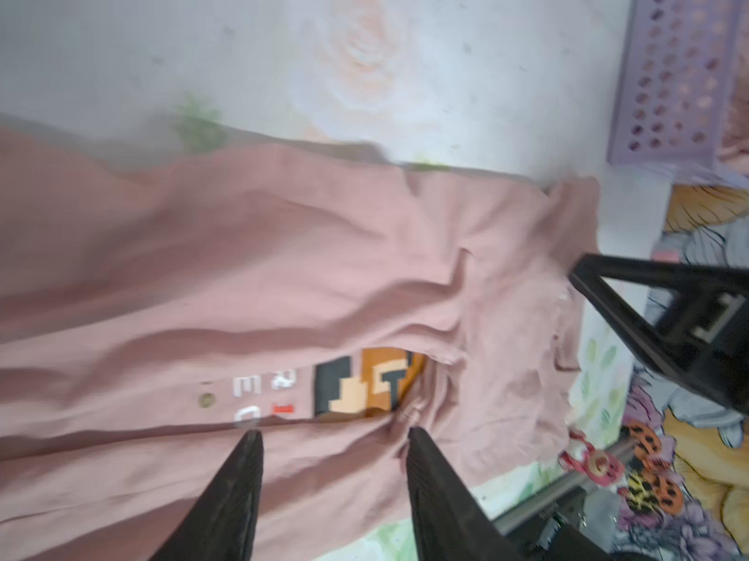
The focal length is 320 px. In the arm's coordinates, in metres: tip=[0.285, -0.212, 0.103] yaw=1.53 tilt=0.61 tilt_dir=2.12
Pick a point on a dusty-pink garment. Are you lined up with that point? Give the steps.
Dusty-pink garment: at (93, 291)
Spot straight below the gripper: (259, 360)
Error right in the picture ≈ -0.064 m
Error up in the picture ≈ 0.037 m
Picture right, in the arm's axes = (cos(yaw), sin(yaw)) = (cos(1.53), sin(1.53)) = (0.041, 0.999)
Picture up, in the arm's axes = (-sin(yaw), cos(yaw)) = (-0.999, 0.041)
Move = error right × picture right + error up × picture up = -0.064 × (0.041, 0.999) + 0.037 × (-0.999, 0.041) = (-0.040, -0.062) m
Target = tip + move = (0.285, -0.212) + (-0.040, -0.062) = (0.245, -0.274) m
Length of the move = √((-0.040)² + (-0.062)²) = 0.074 m
Lined up (within 0.02 m)? 0.074 ≥ 0.02, so no
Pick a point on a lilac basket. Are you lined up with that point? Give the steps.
Lilac basket: at (674, 96)
Spot straight below the gripper: (259, 360)
Error right in the picture ≈ 0.406 m
Error up in the picture ≈ 0.177 m
Picture right, in the arm's axes = (cos(yaw), sin(yaw)) = (cos(1.53), sin(1.53)) = (0.041, 0.999)
Picture up, in the arm's axes = (-sin(yaw), cos(yaw)) = (-0.999, 0.041)
Move = error right × picture right + error up × picture up = 0.406 × (0.041, 0.999) + 0.177 × (-0.999, 0.041) = (-0.160, 0.413) m
Target = tip + move = (0.285, -0.212) + (-0.160, 0.413) = (0.125, 0.201) m
Length of the move = √((-0.160)² + 0.413²) = 0.443 m
Lined up (within 0.02 m)? 0.443 ≥ 0.02, so no
